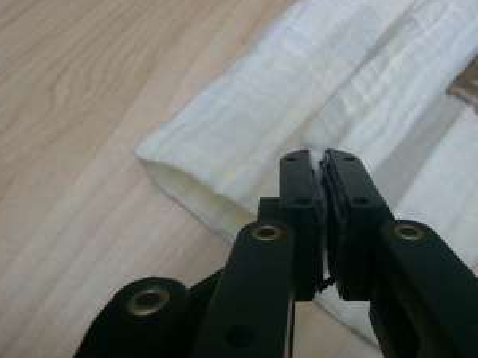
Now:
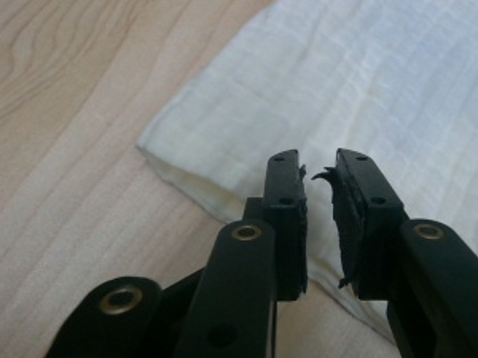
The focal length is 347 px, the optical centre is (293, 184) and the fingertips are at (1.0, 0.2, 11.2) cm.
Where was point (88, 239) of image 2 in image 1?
[109, 252]
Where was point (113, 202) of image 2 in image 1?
[131, 221]
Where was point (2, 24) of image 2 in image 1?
[47, 69]
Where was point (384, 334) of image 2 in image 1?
[362, 334]
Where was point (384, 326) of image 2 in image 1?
[365, 327]
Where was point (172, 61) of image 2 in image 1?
[186, 98]
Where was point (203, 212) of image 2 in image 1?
[206, 229]
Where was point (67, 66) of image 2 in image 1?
[98, 103]
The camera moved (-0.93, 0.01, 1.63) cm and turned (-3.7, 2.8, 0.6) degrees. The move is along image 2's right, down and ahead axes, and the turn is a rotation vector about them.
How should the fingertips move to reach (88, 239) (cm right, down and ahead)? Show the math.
Match in image 1: (109, 252)
Lens distortion: small
Corrected for the turn = (109, 252) rotated by (3.7, -2.8, -0.6) degrees = (89, 233)
Disparity in y = 233 - 239 = -6 px, too small to triangulate
Depth ~ 12.0 cm
Right of the camera = (x - centre x) * depth / focal length = (88 - 293) * 12.0 / 347 = -7.1 cm
Down from the camera = (y - centre y) * depth / focal length = (239 - 184) * 12.0 / 347 = 1.9 cm
Offset = (right, down, depth) - fingertips = (-7.1, 1.9, 12.0) - (1.0, 0.2, 11.2) = (-8.1, 1.7, 0.8) cm
If I closed now, would that point be between the fingertips? no
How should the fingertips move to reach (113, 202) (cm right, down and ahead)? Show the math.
Match in image 1: (131, 221)
Lens distortion: small
Corrected for the turn = (131, 221) rotated by (3.7, -2.8, -0.6) degrees = (111, 201)
Disparity in x = 111 - 113 = -2 px, too small to triangulate
Depth ~ 12.5 cm
Right of the camera = (x - centre x) * depth / focal length = (113 - 293) * 12.5 / 347 = -6.5 cm
Down from the camera = (y - centre y) * depth / focal length = (202 - 184) * 12.5 / 347 = 0.6 cm
Offset = (right, down, depth) - fingertips = (-6.5, 0.6, 12.5) - (1.0, 0.2, 11.2) = (-7.5, 0.4, 1.3) cm
If I closed now, would that point be between the fingertips? no
